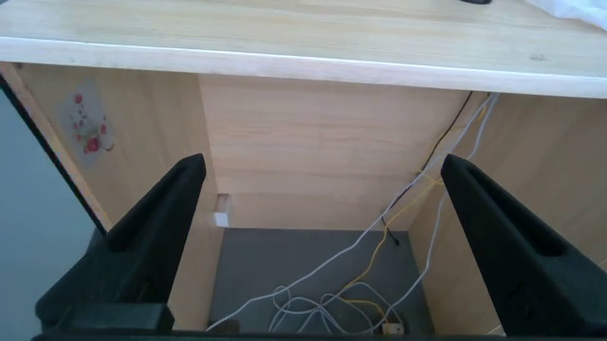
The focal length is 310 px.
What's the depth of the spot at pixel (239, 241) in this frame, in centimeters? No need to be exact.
about 121 cm

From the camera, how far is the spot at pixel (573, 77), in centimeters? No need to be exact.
about 23 cm

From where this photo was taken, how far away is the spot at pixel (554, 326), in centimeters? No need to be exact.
about 8 cm

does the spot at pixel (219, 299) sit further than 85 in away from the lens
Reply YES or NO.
NO

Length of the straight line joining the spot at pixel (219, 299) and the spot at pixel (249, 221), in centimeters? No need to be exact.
about 29 cm

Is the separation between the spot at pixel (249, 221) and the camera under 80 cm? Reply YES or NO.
NO

